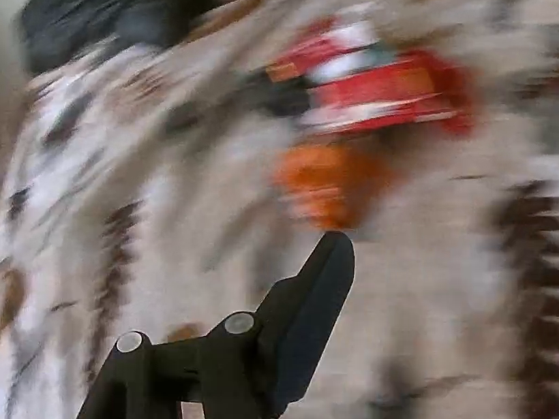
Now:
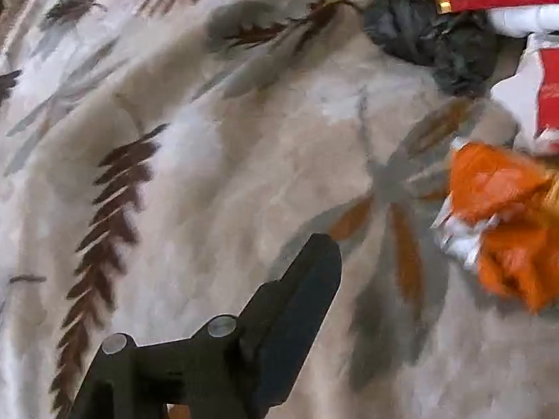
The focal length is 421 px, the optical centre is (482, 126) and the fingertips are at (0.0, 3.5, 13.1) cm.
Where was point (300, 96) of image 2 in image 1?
[221, 152]
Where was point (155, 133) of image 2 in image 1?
[140, 195]
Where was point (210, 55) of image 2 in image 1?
[167, 142]
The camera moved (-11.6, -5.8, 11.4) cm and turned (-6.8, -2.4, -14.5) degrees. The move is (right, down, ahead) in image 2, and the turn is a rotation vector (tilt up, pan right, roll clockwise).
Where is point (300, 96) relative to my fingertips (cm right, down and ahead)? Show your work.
Same point in image 1: (221, 152)
Lens distortion: too large to triangulate
Estimated depth ≈ 23.1 cm
Right of the camera ≈ -10.7 cm
Down from the camera ≈ -1.8 cm
Offset = (right, down, depth) - fingertips = (-10.7, -1.8, 23.1) - (0.0, 3.5, 13.1) = (-10.7, -5.3, 10.0) cm
Between the fingers? no
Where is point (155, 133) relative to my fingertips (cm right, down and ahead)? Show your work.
Same point in image 1: (140, 195)
Lens distortion: too large to triangulate
Estimated depth ≈ 20.5 cm
Right of the camera ≈ -20.5 cm
Down from the camera ≈ 0.5 cm
Offset = (right, down, depth) - fingertips = (-20.5, 0.5, 20.5) - (0.0, 3.5, 13.1) = (-20.5, -3.0, 7.4) cm
Between the fingers? no
